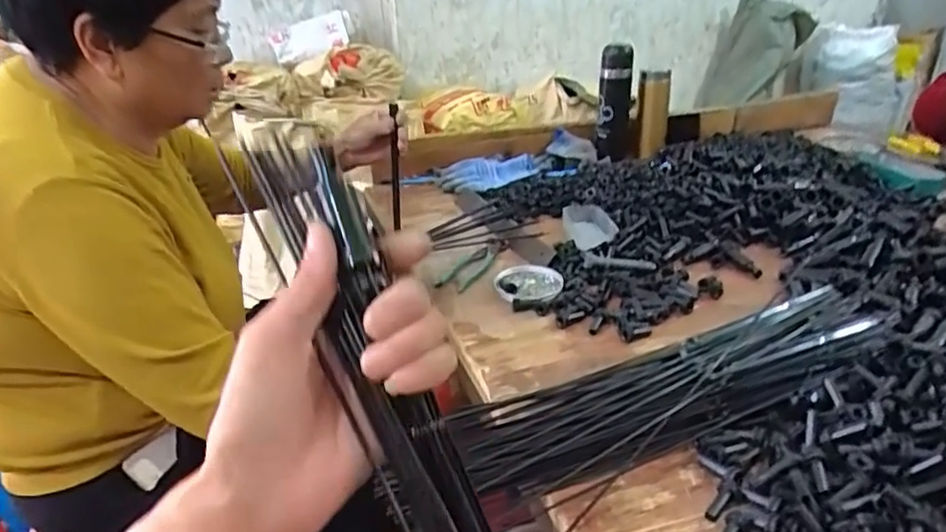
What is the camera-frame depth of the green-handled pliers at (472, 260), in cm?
92.2
